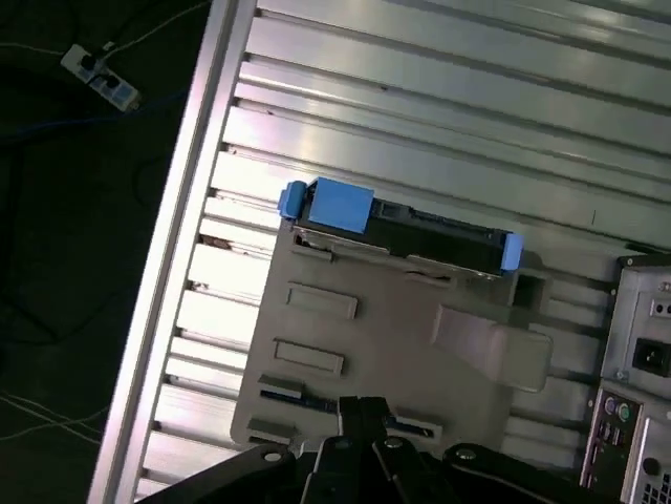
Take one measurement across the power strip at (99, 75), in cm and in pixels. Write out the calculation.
Real size ~ 23.9 cm
Edges: (68, 51), (137, 105)
Size in the image = sqrt((137 - 68)**2 + (105 - 51)**2) = 88 px
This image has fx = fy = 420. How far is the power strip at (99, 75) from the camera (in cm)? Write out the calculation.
Depth = focal length * real size / size in the image = 420 * 23.9 / 88 = 114.1 cm
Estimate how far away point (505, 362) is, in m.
0.20
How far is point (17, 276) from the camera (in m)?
1.16
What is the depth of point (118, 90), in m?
1.16
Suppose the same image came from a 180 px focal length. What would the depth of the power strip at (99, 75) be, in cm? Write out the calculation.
Depth = focal length * real size / size in the image = 180 * 23.9 / 88 = 48.9 cm
